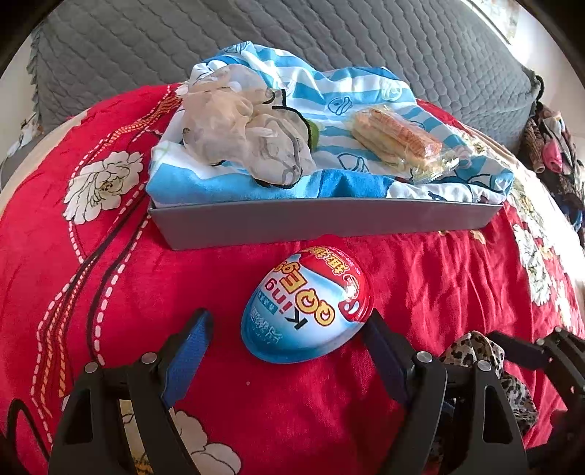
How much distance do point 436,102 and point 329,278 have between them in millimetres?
785

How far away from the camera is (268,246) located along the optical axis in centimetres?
14.3

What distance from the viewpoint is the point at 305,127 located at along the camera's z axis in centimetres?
12.8

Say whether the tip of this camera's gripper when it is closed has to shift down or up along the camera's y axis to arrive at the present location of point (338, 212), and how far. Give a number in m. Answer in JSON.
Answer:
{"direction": "up", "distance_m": 0.057}

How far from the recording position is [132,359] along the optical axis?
9.0cm

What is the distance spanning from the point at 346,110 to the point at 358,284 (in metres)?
0.265

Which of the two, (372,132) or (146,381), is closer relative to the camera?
(146,381)

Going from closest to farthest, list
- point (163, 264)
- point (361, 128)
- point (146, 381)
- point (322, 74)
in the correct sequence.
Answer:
point (146, 381) → point (163, 264) → point (361, 128) → point (322, 74)

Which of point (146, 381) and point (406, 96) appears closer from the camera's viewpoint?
point (146, 381)

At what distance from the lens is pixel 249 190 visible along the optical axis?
10.6 centimetres

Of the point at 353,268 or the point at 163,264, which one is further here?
the point at 163,264

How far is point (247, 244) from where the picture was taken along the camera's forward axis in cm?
14.0

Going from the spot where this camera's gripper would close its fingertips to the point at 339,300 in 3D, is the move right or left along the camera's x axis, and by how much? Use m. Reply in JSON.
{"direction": "right", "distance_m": 0.021}

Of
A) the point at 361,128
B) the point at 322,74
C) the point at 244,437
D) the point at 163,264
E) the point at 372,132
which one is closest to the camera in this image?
the point at 244,437

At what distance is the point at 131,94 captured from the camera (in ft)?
0.816

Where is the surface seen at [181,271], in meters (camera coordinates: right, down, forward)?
(-0.064, 0.012, 0.125)

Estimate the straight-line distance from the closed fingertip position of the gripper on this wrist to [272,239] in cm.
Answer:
4.4

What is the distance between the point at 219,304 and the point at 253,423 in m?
0.066

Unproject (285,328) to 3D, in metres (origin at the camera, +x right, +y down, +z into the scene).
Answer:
(-0.002, 0.031, 0.086)

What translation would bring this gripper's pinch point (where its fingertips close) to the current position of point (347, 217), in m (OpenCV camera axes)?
(0.036, -0.055, 0.003)

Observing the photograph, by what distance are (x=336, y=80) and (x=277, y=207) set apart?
0.233m

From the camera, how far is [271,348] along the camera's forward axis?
9.0 cm

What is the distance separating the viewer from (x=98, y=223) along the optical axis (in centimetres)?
12.4

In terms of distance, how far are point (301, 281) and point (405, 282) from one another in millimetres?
82

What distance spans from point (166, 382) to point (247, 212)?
89mm

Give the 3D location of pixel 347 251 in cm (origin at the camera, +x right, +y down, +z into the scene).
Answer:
(3.7, 0.0, 13.9)

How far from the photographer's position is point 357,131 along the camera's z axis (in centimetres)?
21.6
